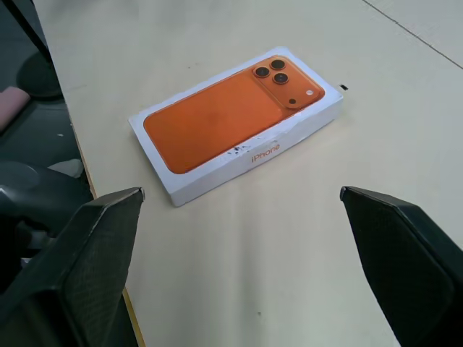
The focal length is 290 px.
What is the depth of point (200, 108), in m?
0.27
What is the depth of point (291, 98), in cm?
27.1
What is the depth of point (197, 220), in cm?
24.8
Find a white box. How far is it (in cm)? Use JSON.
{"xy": [184, 187], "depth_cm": 23.6}
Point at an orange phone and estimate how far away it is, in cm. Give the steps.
Pixel: (210, 122)
Opposite edges: (157, 149), (303, 72)
Span in pixels = sqrt((303 - 157)^2 + (149 - 72)^2) = 165 px
Actual span ≈ 16.4 cm
Distance from the camera = focal length * actual span / span in pixels = 290 * 16.4 / 165 = 28.8 cm
